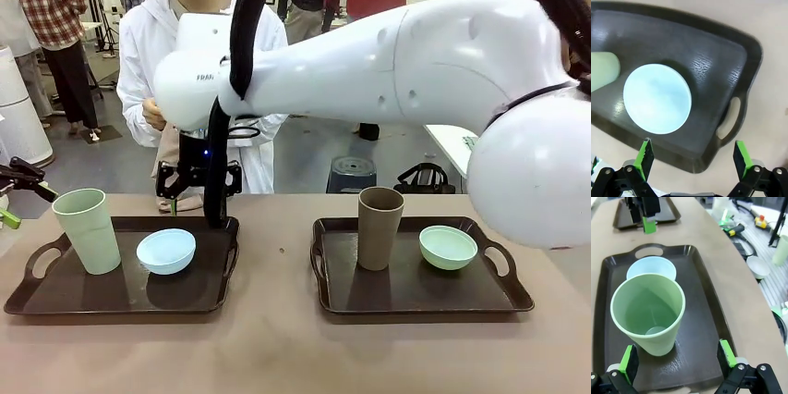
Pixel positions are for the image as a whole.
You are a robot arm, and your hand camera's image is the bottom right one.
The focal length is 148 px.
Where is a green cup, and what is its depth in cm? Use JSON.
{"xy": [647, 316], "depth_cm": 26.6}
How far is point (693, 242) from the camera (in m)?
0.478
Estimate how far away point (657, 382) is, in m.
0.256
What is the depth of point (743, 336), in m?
0.304
